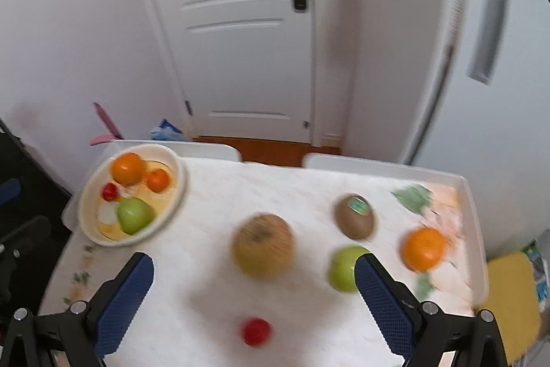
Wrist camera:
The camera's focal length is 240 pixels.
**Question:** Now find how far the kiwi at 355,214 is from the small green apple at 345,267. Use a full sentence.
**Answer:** A string stretched from the small green apple at 345,267 to the kiwi at 355,214 would measure 72 mm.

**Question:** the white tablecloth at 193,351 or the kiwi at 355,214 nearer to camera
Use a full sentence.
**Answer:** Between the kiwi at 355,214 and the white tablecloth at 193,351, the nearer to the camera turns out to be the white tablecloth.

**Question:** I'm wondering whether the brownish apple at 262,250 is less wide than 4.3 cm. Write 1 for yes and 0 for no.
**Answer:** 0

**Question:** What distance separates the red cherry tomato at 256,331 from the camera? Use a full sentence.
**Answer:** The range from the camera to the red cherry tomato at 256,331 is 208 mm.

